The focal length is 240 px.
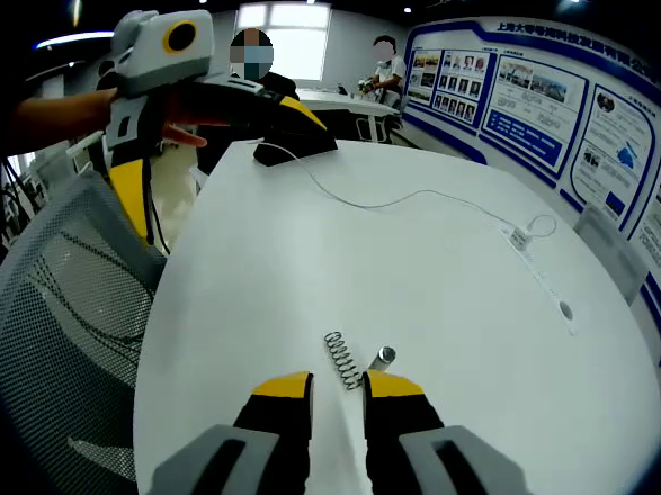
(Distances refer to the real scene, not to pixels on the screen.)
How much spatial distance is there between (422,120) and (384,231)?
3859 millimetres

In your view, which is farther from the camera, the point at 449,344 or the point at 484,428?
the point at 449,344

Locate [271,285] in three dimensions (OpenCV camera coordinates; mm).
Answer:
(-63, 40, 245)

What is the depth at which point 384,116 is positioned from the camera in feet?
6.92

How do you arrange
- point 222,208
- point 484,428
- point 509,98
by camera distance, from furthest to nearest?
1. point 509,98
2. point 222,208
3. point 484,428

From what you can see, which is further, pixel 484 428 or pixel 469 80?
pixel 469 80

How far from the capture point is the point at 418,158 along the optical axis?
67.4 cm

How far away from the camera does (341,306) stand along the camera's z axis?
0.23 m

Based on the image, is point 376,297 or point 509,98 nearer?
point 376,297

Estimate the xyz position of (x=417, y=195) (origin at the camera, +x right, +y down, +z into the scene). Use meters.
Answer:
(0.175, -0.108, 0.453)

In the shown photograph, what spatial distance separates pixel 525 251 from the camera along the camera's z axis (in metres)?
0.36

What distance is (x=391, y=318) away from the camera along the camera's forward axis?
0.743ft

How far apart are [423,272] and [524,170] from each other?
93.38 inches

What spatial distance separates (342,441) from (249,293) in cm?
16.8

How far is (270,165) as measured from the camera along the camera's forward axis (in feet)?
1.60

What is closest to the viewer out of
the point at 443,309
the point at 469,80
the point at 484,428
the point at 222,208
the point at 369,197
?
the point at 484,428

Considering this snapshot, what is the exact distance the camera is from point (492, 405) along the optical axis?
14.9 cm

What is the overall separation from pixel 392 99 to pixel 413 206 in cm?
241.0

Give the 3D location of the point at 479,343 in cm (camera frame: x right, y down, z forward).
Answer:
(16.1, 10.3, 20.5)

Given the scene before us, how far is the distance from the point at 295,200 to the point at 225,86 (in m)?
0.24

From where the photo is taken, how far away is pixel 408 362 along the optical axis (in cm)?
18.9

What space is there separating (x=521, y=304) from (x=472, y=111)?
298.6cm

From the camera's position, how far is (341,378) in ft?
0.58
